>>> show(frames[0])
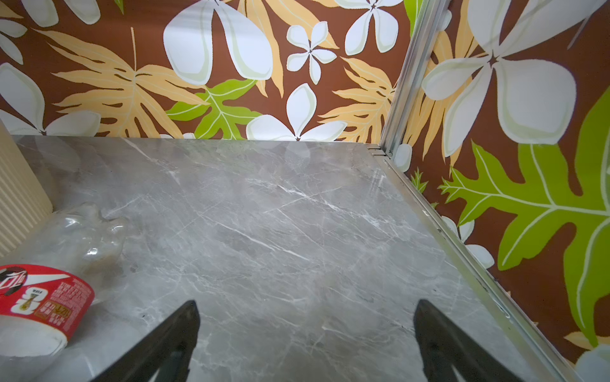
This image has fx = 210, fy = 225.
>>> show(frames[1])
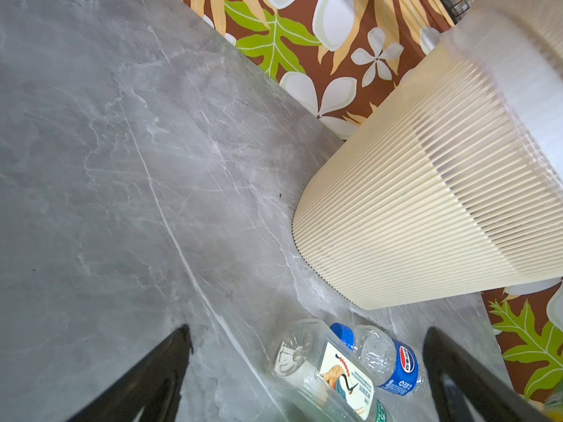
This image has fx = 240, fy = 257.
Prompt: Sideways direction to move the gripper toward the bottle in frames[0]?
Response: Left

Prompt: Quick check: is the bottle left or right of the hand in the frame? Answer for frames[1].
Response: Right

